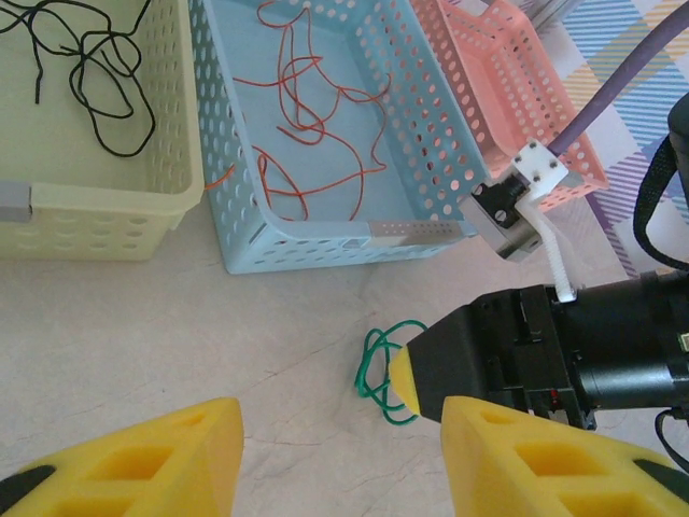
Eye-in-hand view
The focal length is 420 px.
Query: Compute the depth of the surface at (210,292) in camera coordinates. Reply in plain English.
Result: Roughly 26.2 centimeters from the viewpoint.
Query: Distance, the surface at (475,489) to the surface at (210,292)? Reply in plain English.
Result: 21.6 centimeters or so.
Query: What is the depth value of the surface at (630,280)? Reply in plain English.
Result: Estimated at 18.2 centimeters.
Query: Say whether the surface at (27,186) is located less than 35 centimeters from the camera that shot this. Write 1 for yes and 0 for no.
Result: 1
